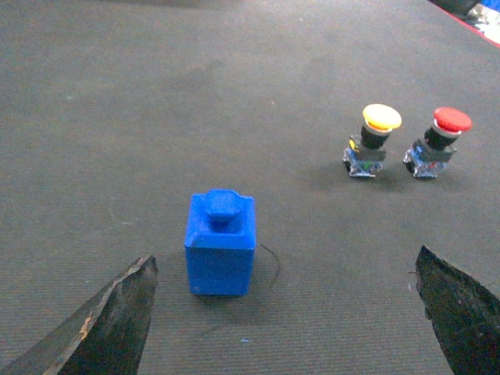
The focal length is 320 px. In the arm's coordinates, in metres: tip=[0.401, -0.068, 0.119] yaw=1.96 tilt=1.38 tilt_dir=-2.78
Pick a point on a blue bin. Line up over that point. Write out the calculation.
Blue bin: at (221, 241)
Spot straight below the gripper: below the picture
Error right in the picture ≈ -0.023 m
Error up in the picture ≈ 0.071 m
Picture right, in the arm's axes = (cos(yaw), sin(yaw)) = (cos(1.96), sin(1.96)) = (-0.379, 0.925)
Picture up, in the arm's axes = (-sin(yaw), cos(yaw)) = (-0.925, -0.379)
Move = error right × picture right + error up × picture up = -0.023 × (-0.379, 0.925) + 0.071 × (-0.925, -0.379) = (-0.057, -0.048) m
New position = tip + move = (0.401, -0.068) + (-0.057, -0.048) = (0.344, -0.116) m
Length of the move = √((-0.057)² + (-0.048)²) = 0.075 m
Lined up before the move (within 0.02 m)? 0.075 ≥ 0.02, so no
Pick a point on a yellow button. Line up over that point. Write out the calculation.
Yellow button: at (383, 117)
Spot straight below the gripper: below the picture
Error right in the picture ≈ 0.128 m
Error up in the picture ≈ 0.227 m
Picture right, in the arm's axes = (cos(yaw), sin(yaw)) = (cos(1.96), sin(1.96)) = (-0.379, 0.925)
Picture up, in the arm's axes = (-sin(yaw), cos(yaw)) = (-0.925, -0.379)
Move = error right × picture right + error up × picture up = 0.128 × (-0.379, 0.925) + 0.227 × (-0.925, -0.379) = (-0.258, 0.032) m
New position = tip + move = (0.401, -0.068) + (-0.258, 0.032) = (0.143, -0.036) m
Length of the move = √((-0.258)² + 0.032²) = 0.260 m
Lined up before the move (within 0.02 m)? 0.260 ≥ 0.02, so no
